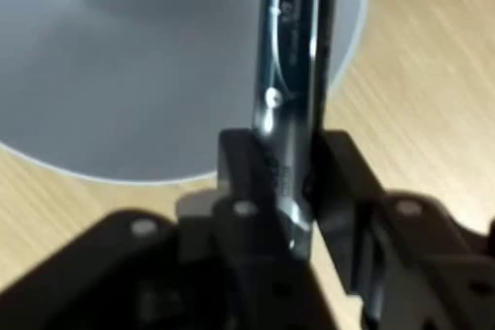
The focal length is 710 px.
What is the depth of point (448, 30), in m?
0.29
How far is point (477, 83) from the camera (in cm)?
30.0
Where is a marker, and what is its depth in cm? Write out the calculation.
Location: (300, 0)
Endpoints: (258, 41), (329, 46)
Apparent size = sqrt((329 - 258)^2 + (46 - 41)^2) = 71 px
Real size: about 1.4 cm
Distance = focal length * real size / apparent size = 710 * 1.4 / 71 = 14.0 cm
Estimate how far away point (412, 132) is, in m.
0.32
